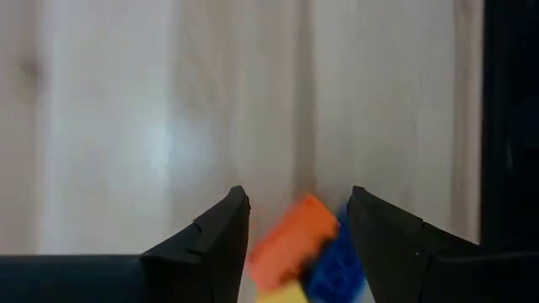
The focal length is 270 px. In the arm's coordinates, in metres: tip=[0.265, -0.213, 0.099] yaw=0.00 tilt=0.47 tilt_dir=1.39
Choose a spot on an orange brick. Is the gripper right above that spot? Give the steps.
Orange brick: pixel (294, 240)
Spot straight below the gripper: (276, 194)
Error right in the image ≈ 0.008 m
Error up in the image ≈ -0.027 m
Image right, in the arm's axes = (cos(yaw), sin(yaw)) = (cos(0.00), sin(0.00)) = (1.000, 0.000)
Image up, in the arm's axes = (-sin(yaw), cos(yaw)) = (0.000, 1.000)
Move = error right * image right + error up * image up = 0.008 * (1.000, 0.000) + (-0.027) * (0.000, 1.000) = (0.008, -0.027) m
Target = tip + move = (0.265, -0.213) + (0.008, -0.027) = (0.273, -0.240) m
Length of the move = sqrt(0.008^2 + (-0.027)^2) = 0.028 m
Lined up (within 0.02 m)? 0.028 >= 0.02, so no
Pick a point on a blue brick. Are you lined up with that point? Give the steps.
Blue brick: pixel (347, 253)
Spot straight below the gripper: (276, 194)
Error right in the image ≈ 0.043 m
Error up in the image ≈ -0.038 m
Image right, in the arm's axes = (cos(yaw), sin(yaw)) = (cos(0.00), sin(0.00)) = (1.000, 0.000)
Image up, in the arm's axes = (-sin(yaw), cos(yaw)) = (0.000, 1.000)
Move = error right * image right + error up * image up = 0.043 * (1.000, 0.000) + (-0.038) * (0.000, 1.000) = (0.043, -0.038) m
Target = tip + move = (0.265, -0.213) + (0.043, -0.038) = (0.308, -0.251) m
Length of the move = sqrt(0.043^2 + (-0.038)^2) = 0.057 m
Lined up (within 0.02 m)? 0.057 >= 0.02, so no
